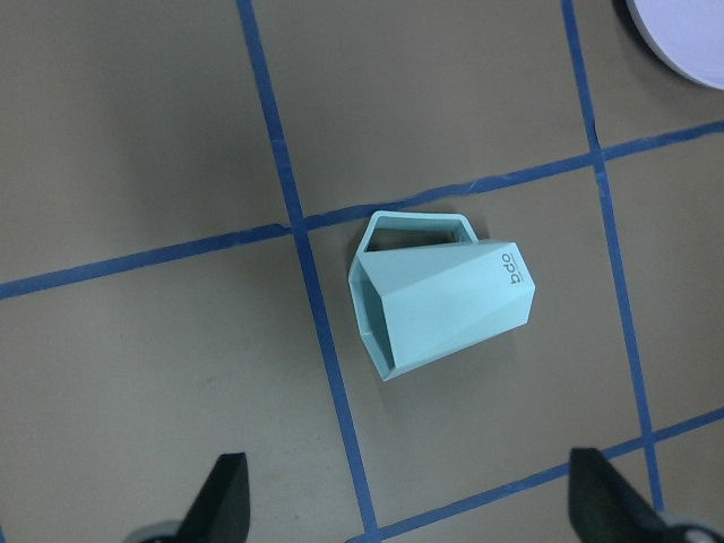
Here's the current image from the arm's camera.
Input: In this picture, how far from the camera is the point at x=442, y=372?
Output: 0.399 m
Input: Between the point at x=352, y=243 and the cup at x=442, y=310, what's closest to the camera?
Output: the cup at x=442, y=310
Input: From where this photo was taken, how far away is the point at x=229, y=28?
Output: 0.353 m
